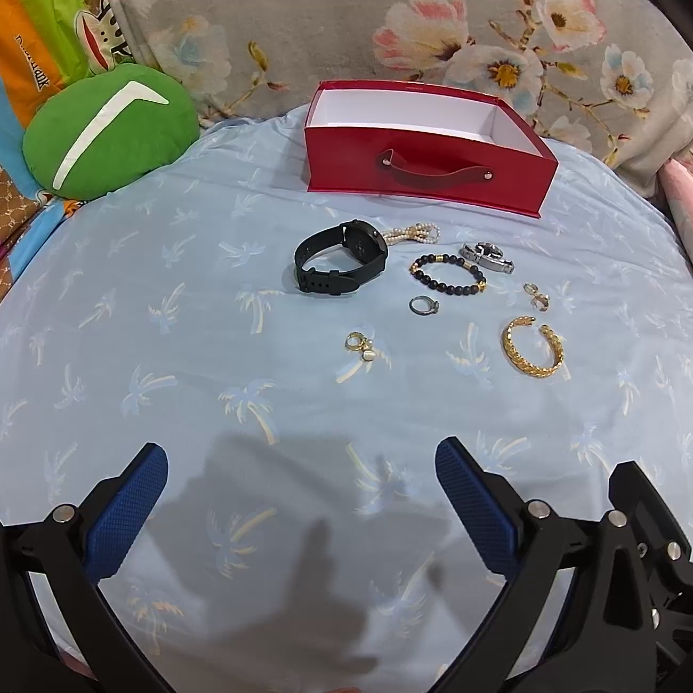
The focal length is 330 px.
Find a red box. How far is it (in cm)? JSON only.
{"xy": [373, 136], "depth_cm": 30.8}
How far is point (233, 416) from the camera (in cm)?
21.7
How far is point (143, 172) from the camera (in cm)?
50.3
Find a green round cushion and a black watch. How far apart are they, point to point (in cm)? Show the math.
Green round cushion: at (128, 121), depth ≈ 44.0 cm
Black watch: at (356, 234), depth ≈ 27.2 cm
Difference in the image plane ≈ 48.2 cm
Depth difference = 44.0 - 27.2 = 16.8 cm
Straight-line distance = √(difference in the image plane² + depth difference²) = √(48.2² + 16.8²) = 51.0 cm
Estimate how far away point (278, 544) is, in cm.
16.6
